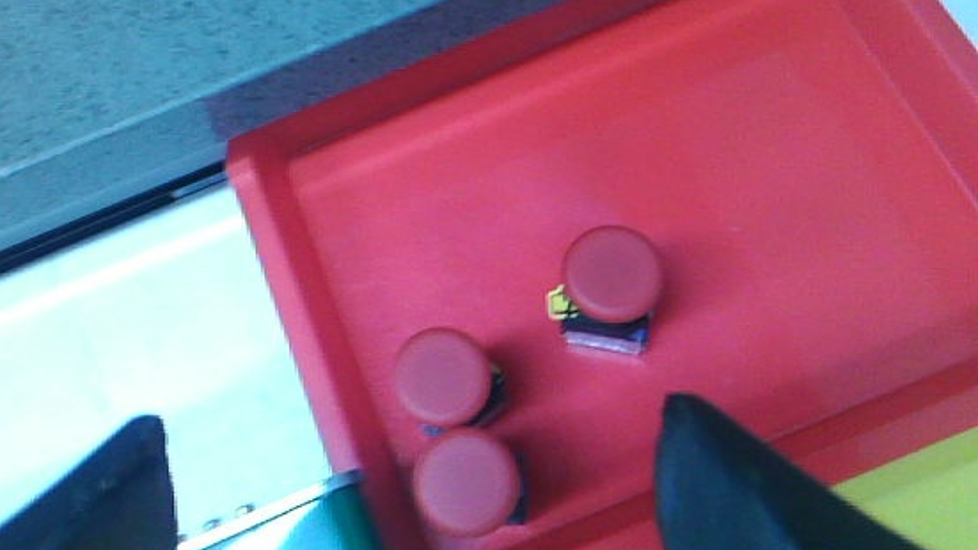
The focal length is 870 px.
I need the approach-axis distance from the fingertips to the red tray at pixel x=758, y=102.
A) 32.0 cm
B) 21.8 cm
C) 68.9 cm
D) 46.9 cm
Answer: A
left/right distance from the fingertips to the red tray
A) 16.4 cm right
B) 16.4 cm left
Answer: A
